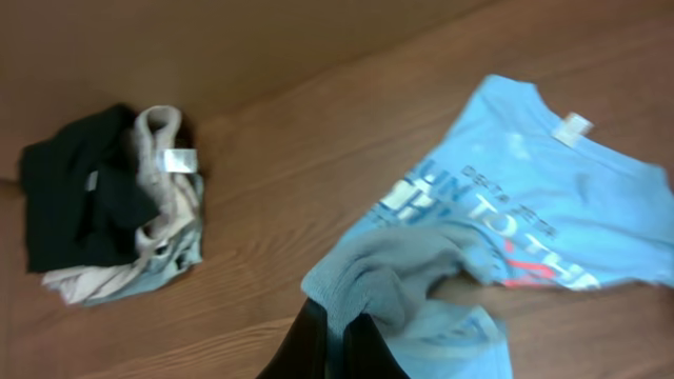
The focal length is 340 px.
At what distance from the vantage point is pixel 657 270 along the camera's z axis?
0.39m

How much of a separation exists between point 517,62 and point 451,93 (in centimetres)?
10.8

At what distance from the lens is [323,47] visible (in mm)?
541

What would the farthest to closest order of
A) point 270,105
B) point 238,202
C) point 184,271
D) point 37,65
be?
point 270,105 > point 238,202 > point 184,271 > point 37,65

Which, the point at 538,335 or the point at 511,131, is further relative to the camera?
the point at 511,131

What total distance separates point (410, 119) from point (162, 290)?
489 millimetres

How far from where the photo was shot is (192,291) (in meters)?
0.55

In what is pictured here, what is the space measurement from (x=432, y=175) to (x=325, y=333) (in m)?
0.45

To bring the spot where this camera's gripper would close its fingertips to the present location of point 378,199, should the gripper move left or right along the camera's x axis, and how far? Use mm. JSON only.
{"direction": "right", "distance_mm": 62}

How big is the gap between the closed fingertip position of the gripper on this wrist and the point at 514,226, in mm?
426

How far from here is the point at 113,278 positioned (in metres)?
0.52

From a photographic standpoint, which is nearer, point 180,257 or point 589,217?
point 589,217

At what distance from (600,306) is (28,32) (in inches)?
28.73

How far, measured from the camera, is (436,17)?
0.55 metres

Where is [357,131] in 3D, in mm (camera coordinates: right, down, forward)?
(31, -95, 553)

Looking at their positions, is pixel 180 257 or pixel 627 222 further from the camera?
pixel 180 257

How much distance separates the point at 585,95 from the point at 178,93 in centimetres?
60.7

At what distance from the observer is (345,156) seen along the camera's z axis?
546 mm

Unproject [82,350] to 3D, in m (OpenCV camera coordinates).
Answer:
(-0.429, 0.269, 0.569)

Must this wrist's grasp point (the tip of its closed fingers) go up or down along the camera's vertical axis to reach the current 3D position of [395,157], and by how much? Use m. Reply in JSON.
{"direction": "up", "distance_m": 0.084}

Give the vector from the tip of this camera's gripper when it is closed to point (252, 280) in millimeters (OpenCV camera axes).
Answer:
(-132, 106, 433)

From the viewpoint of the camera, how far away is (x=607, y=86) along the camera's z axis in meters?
0.48

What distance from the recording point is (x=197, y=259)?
21.62 inches

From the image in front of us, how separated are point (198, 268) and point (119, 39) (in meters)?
0.35

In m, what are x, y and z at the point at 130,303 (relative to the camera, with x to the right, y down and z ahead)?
(-0.350, 0.191, 0.570)

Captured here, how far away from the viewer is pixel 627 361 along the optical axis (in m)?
0.39

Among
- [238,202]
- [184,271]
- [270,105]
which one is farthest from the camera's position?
[270,105]
